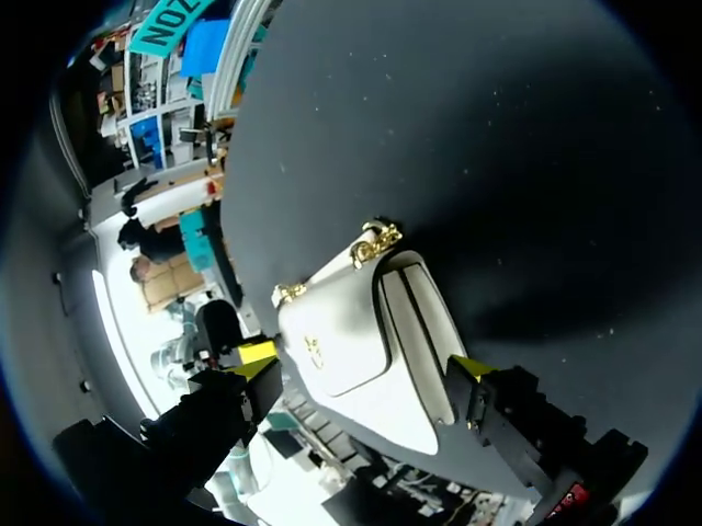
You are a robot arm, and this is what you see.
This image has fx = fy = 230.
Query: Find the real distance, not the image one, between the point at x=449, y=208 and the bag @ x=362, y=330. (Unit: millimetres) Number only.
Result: 79
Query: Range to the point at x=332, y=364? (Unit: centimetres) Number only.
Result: 15.5
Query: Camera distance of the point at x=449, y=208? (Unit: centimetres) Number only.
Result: 11.6
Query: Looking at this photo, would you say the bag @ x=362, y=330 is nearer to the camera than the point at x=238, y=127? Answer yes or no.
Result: Yes.
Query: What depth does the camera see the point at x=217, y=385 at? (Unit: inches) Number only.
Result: 2.5
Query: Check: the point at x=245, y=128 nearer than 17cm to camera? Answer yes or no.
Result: No.
